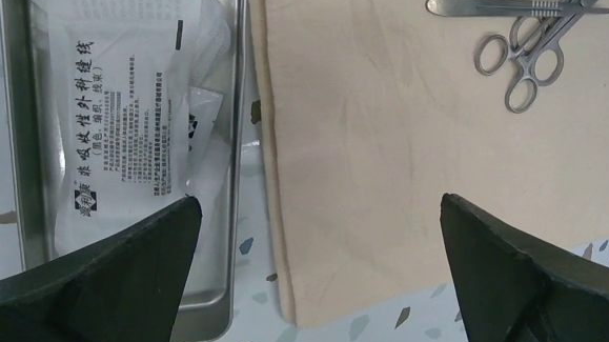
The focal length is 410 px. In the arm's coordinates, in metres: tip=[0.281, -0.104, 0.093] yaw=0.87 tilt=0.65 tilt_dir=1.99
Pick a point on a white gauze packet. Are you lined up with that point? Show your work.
White gauze packet: at (122, 26)
Going straight down, the gripper lands at: (280, 143)
Offset right in the picture: about -0.067 m
Offset up in the picture: about 0.060 m
Picture right, in the arm's axes = (cos(yaw), sin(yaw)) = (cos(0.87), sin(0.87)) = (0.645, 0.764)
Picture up, in the arm's axes = (-sin(yaw), cos(yaw)) = (-0.764, 0.645)
Move = offset right * picture right + offset up * picture up = -0.067 * (0.645, 0.764) + 0.060 * (-0.764, 0.645) = (-0.089, -0.012) m
New position = tip + move = (0.281, -0.104) + (-0.089, -0.012) = (0.192, -0.116) m
Length of the move = sqrt((-0.089)^2 + (-0.012)^2) = 0.090 m
Lined up (within 0.02 m)? 0.090 >= 0.02, so no
